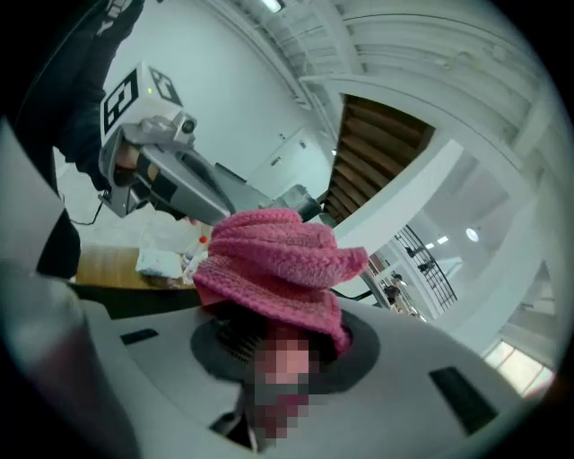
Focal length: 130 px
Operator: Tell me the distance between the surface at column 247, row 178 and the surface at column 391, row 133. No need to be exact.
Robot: 3.2 m
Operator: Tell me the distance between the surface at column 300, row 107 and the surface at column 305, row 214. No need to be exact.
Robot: 2.4 m
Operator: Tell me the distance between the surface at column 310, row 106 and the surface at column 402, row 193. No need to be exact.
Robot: 2.5 m
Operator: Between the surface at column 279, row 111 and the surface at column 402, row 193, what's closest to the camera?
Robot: the surface at column 402, row 193
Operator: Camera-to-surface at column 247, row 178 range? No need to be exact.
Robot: 3.5 m
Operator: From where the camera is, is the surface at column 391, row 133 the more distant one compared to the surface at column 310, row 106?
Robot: no
